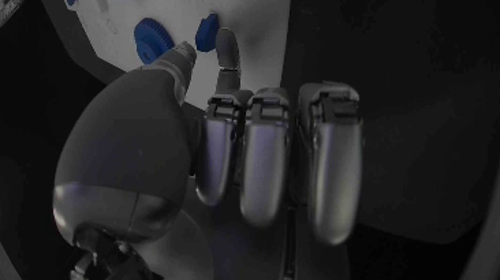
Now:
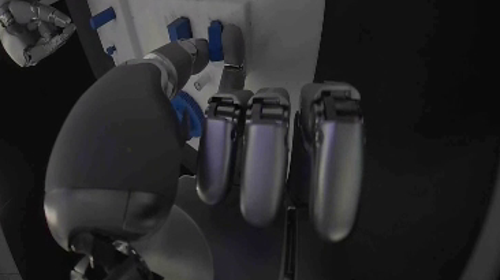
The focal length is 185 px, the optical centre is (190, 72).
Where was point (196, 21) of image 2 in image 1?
out of view
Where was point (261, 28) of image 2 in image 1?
out of view
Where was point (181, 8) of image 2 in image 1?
out of view
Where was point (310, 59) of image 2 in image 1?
out of view
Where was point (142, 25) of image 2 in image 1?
out of view
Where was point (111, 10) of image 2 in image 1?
out of view
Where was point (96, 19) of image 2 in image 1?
out of view
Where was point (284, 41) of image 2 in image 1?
out of view
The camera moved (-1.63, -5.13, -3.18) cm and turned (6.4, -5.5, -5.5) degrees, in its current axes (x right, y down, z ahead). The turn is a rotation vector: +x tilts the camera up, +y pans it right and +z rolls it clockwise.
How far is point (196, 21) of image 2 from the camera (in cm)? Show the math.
Same point in image 1: out of view, so can't triangulate
Estimated depth ≈ 16.1 cm
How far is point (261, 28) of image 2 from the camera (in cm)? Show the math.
Same point in image 1: out of view, so can't triangulate
Estimated depth ≈ 12.9 cm
